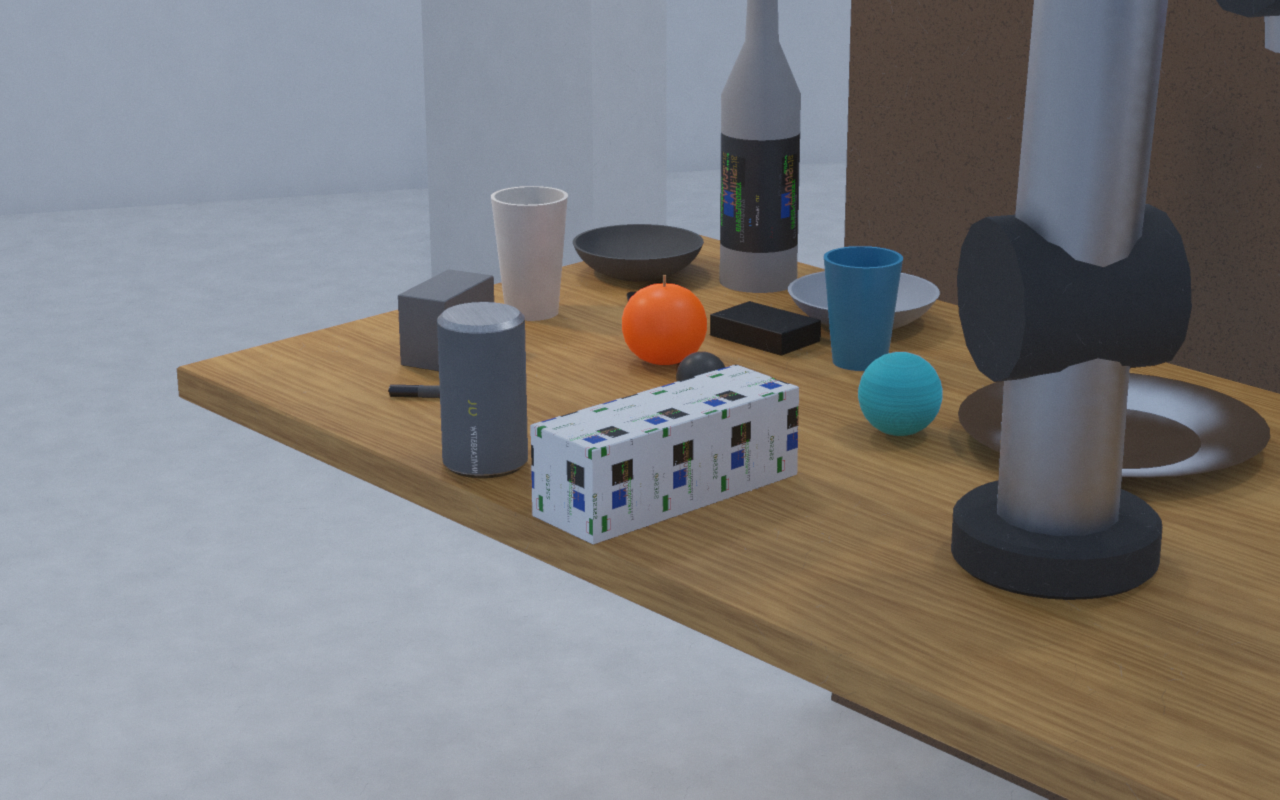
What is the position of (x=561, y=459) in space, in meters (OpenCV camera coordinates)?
(-0.056, 0.042, 1.548)

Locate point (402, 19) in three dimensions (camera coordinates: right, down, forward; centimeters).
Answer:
(-54.0, -86.5, 497.7)

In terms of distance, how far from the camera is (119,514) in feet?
10.75

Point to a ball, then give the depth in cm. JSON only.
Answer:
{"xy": [900, 393], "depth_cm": 170.5}

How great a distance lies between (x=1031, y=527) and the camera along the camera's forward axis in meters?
1.47

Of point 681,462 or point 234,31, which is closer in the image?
point 681,462

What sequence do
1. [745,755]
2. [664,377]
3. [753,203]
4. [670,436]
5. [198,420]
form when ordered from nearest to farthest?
[670,436], [664,377], [753,203], [745,755], [198,420]

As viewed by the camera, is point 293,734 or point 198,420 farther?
point 198,420

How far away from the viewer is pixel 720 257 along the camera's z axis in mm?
2132

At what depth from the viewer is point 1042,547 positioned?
57.04 inches

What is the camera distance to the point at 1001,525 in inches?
58.42

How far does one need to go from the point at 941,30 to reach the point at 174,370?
1.97 metres

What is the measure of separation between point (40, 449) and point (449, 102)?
3.128 feet

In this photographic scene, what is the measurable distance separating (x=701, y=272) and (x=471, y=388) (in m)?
0.59

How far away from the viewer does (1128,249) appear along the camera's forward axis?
4.613 feet

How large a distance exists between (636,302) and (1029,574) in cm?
54.6

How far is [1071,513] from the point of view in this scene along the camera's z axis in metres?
1.46

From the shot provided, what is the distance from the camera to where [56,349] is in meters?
4.01
